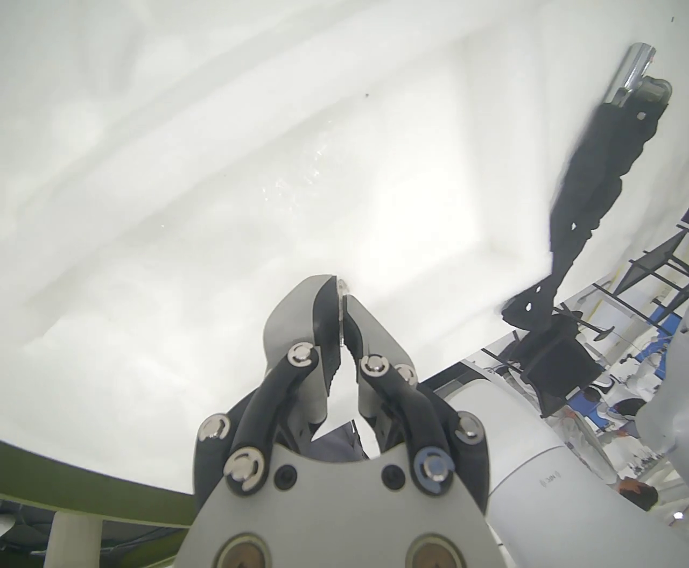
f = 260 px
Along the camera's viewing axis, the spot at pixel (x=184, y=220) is 4.8 inches out.
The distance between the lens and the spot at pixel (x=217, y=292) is 5.8 inches.
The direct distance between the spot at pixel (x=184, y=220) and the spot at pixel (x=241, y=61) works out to 2.9 inches.
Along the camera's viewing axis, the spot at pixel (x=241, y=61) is 4.0 inches out.
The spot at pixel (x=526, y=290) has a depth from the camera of 12.0 inches.
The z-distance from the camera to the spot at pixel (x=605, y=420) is 120.5 inches.
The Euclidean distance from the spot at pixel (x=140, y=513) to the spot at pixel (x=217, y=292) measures 17.9 inches.
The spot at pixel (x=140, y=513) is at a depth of 13.9 inches.
